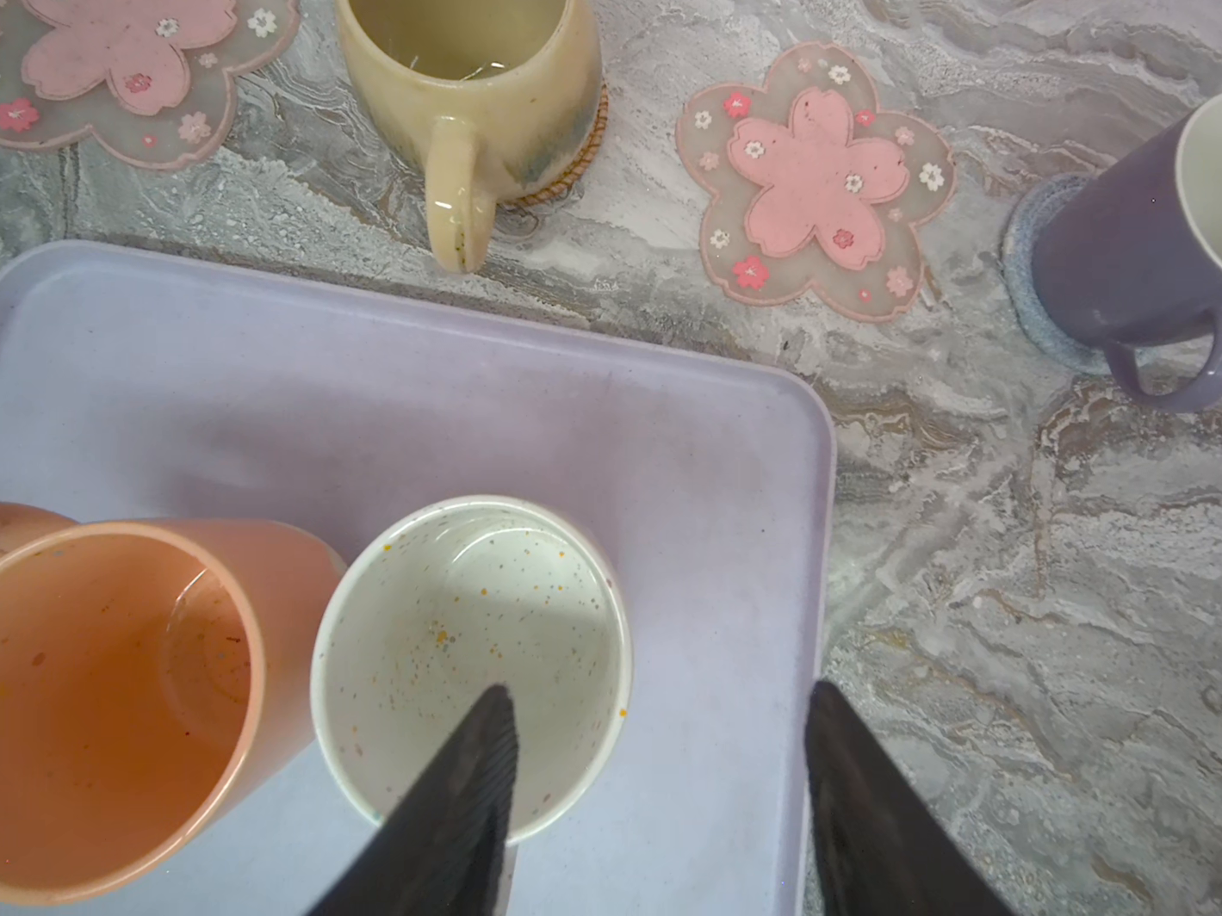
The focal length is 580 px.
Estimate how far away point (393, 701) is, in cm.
19.6
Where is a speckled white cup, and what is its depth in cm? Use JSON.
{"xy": [476, 598], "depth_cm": 24.9}
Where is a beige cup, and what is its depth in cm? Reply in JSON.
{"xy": [465, 21], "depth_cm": 25.4}
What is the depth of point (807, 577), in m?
0.270
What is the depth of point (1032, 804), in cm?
26.5
